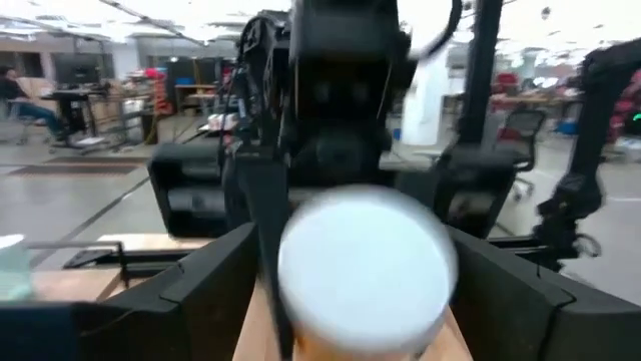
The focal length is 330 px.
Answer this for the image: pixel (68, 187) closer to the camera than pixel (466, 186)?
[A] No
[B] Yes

A

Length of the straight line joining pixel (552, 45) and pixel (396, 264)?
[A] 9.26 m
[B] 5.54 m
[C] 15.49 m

B

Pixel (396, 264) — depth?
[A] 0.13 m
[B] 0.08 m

B

